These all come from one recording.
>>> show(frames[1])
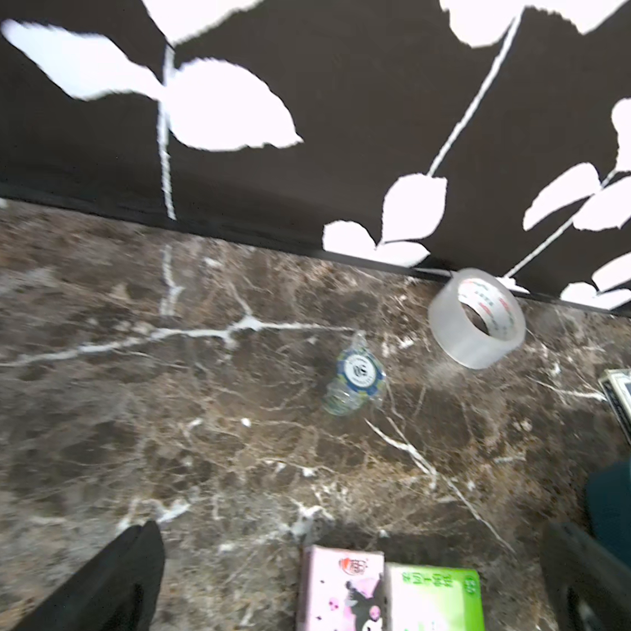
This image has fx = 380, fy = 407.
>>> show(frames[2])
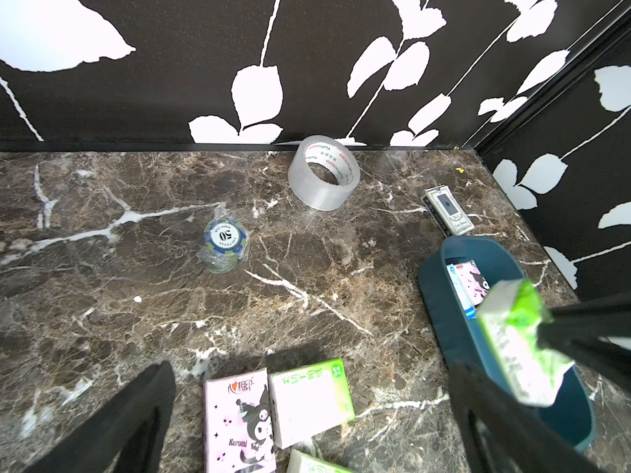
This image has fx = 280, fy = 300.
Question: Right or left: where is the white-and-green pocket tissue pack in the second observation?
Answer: right

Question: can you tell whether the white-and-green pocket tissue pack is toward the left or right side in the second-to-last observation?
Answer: right

